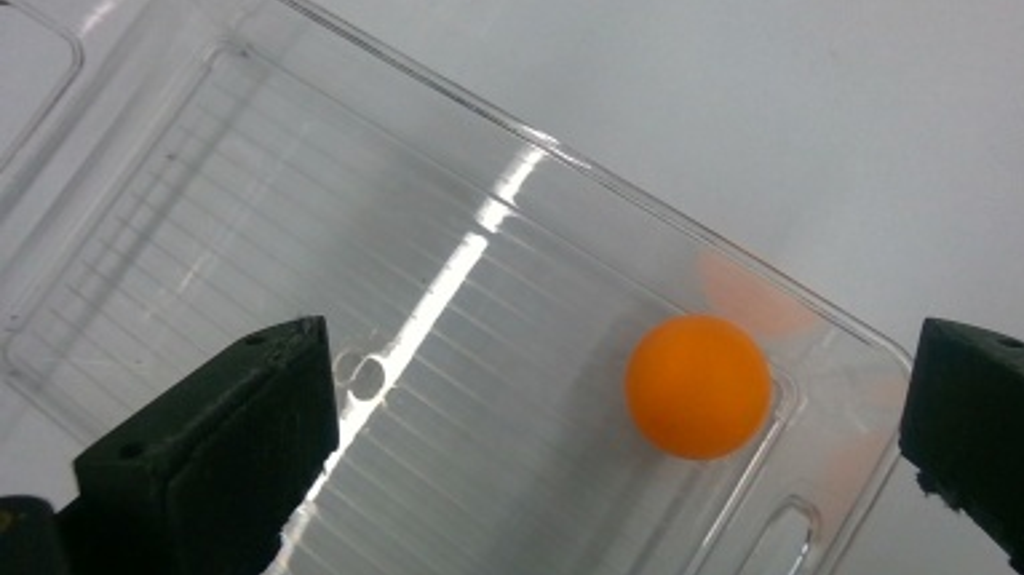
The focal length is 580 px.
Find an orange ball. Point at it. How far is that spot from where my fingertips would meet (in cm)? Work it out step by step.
Where the fingertips would meet: pixel (616, 338), depth ~ 11.4 cm
Orange ball: pixel (699, 373), depth ~ 15.6 cm
Forward = object depth - fingertip depth = 15.6 - 11.4 = 4.2 cm
Right of the fingertips ~ 2.6 cm
Down from the fingertips ~ 1.2 cm
Distance = sqrt(forward**2 + right**2 + down**2) = sqrt(4.2**2 + 2.6**2 + 1.2**2) = 5.1 cm
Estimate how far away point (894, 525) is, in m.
0.18
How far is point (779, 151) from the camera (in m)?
0.20
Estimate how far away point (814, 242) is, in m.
0.20
